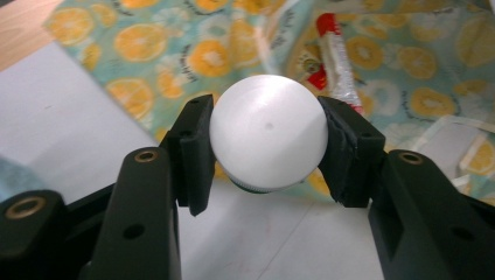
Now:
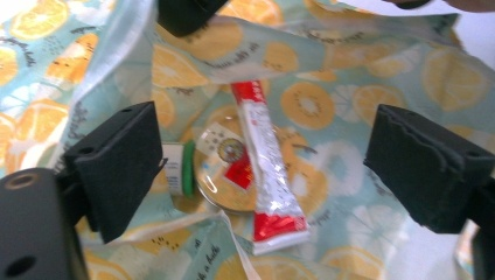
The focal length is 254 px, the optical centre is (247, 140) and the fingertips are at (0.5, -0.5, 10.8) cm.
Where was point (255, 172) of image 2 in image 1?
[329, 79]
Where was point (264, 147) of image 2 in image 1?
[341, 61]
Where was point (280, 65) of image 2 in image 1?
[371, 4]
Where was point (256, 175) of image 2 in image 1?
[330, 81]
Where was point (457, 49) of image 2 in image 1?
[489, 13]
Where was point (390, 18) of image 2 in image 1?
out of view
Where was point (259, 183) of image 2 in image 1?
[333, 85]
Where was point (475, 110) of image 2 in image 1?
[492, 65]
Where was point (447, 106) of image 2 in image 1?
[471, 64]
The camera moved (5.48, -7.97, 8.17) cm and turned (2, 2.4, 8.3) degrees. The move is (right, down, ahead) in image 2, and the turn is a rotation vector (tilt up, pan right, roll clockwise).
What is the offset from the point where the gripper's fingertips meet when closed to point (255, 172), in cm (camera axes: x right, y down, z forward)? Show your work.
In image 1: (329, 79)
Lens distortion: small
With the camera's turn undone = (329, 79) rotated by (-2, -2.4, -8.3) degrees = (308, 79)
Disparity in y = 79 - 172 = -93 px
Pixels from centre = 79 - 140 = -61 px
Depth = (focal length * move down - pixels from centre * move ahead) / disparity = (254 * (-7.97) - (-61) * 8.17) / (-93) = (-2024.38 - (-498.37)) / (-93) = -1526.01 / (-93) = 16.4 cm
Right of the camera = (x - centre x) * depth / focal length = (255 - 247) * 16.4 / 254 = 0.5 cm
Down from the camera = (y - centre y) * depth / focal length = (172 - 140) * 16.4 / 254 = 2.1 cm
From the fingertips = (right, down, depth) - fingertips = (0.5, 2.1, 16.4) - (0.5, -0.5, 10.8) = (0.0, 2.6, 5.6) cm
Between the fingers? no
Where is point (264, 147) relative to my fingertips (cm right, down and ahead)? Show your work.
In image 1: (341, 61)
Lens distortion: small
With the camera's turn undone = (341, 61) rotated by (-2, -2.4, -8.3) degrees = (317, 60)
Disparity in y = 60 - 147 = -87 px
Pixels from centre = 60 - 140 = -80 px
Depth = (focal length * move down - pixels from centre * move ahead) / disparity = (254 * (-7.97) - (-80) * 8.17) / (-87) = (-2024.38 - (-653.6)) / (-87) = -1370.78 / (-87) = 15.8 cm
Right of the camera = (x - centre x) * depth / focal length = (264 - 247) * 15.8 / 254 = 1.1 cm
Down from the camera = (y - centre y) * depth / focal length = (147 - 140) * 15.8 / 254 = 0.4 cm
From the fingertips = (right, down, depth) - fingertips = (1.1, 0.4, 15.8) - (0.5, -0.5, 10.8) = (0.6, 0.9, 5.0) cm
Between the fingers? no
